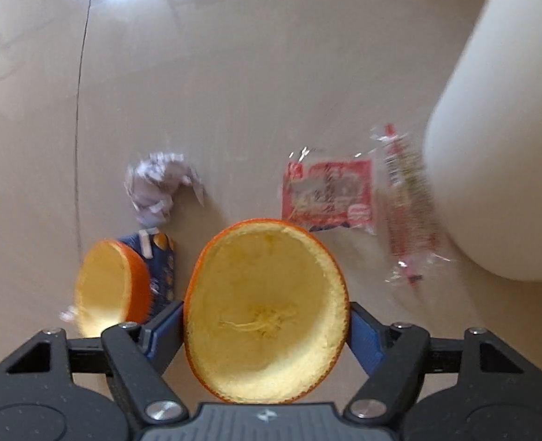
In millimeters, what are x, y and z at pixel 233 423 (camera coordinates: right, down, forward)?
(-7, 38, 57)

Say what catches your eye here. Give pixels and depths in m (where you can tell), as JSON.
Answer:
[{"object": "crumpled paper ball", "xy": [159, 187], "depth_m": 0.291}, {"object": "red snack wrapper", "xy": [328, 196]}, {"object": "blue carton", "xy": [162, 271]}, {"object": "clear wrapper", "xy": [408, 201]}]

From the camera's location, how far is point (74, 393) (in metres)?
0.059

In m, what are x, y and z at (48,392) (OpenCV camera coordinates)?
(-0.049, 0.037, 0.057)

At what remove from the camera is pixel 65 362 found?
0.071 meters

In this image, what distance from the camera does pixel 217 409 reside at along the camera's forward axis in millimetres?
61

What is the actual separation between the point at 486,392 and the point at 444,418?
1.4 cm

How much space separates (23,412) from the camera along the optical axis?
0.048 m

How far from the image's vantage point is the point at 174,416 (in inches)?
2.29

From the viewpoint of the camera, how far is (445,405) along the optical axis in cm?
5.6

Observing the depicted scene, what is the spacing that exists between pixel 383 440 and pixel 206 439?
0.032 meters

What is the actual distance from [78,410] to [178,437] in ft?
0.072

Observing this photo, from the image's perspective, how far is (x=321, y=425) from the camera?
5.7cm

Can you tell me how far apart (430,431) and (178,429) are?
0.154 ft

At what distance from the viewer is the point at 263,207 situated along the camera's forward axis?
0.297 m
